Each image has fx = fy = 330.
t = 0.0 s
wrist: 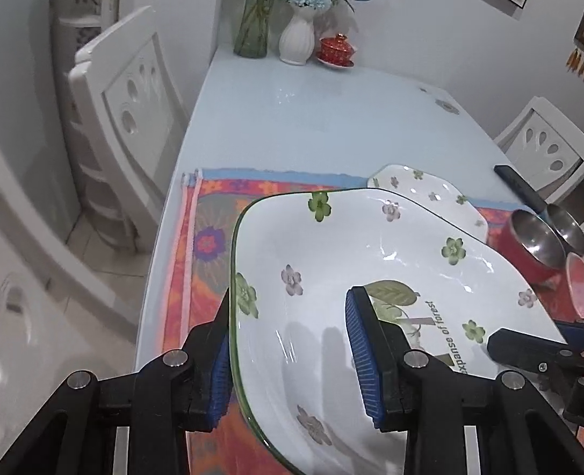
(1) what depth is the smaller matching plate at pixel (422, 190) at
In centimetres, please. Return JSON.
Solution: {"result_cm": 48.4}
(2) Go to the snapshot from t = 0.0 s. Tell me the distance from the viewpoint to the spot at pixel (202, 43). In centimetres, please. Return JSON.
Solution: {"result_cm": 66.1}
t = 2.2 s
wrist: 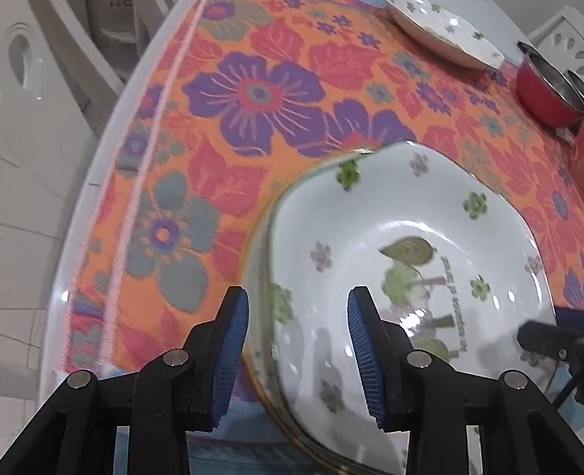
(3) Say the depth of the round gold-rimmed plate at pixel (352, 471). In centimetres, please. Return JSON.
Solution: {"result_cm": 10.1}
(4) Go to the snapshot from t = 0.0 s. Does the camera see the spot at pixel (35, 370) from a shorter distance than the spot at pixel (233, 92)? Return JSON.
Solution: {"result": true}
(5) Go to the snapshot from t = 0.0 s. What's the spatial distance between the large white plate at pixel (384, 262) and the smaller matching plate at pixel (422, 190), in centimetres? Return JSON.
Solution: {"result_cm": 34.5}
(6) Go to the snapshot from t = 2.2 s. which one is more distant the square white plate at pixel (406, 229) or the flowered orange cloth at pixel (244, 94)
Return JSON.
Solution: {"result": "flowered orange cloth"}
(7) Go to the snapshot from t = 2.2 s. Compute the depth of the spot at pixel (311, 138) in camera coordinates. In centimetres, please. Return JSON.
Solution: {"result_cm": 23.1}
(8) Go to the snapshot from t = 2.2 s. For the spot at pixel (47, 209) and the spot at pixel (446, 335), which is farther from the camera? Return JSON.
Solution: {"result": "spot at pixel (47, 209)"}
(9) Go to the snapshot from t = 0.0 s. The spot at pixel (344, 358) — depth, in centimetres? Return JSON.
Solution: {"result_cm": 14.2}
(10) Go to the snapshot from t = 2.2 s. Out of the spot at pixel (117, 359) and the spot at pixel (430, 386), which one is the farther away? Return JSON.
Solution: {"result": "spot at pixel (117, 359)"}
